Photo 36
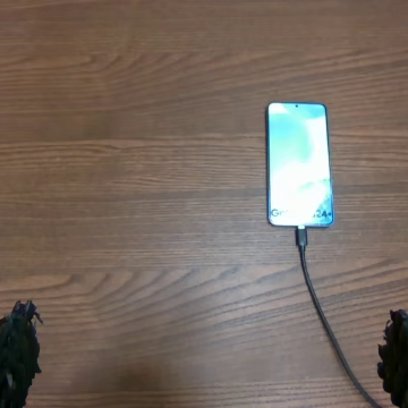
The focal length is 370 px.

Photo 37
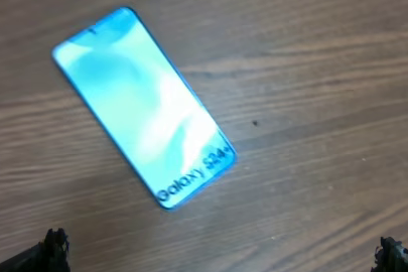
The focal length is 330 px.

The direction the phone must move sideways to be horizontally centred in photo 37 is right.
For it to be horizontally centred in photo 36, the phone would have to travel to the left.
